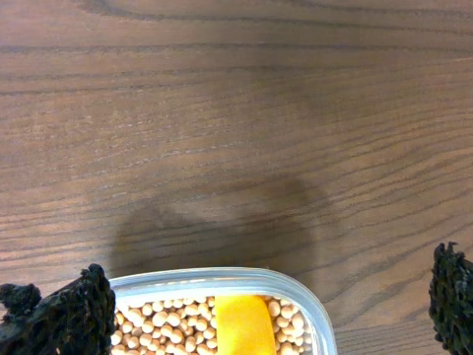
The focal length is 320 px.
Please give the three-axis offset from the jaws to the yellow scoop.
1.0 cm left; 7.0 cm down; 5.1 cm forward

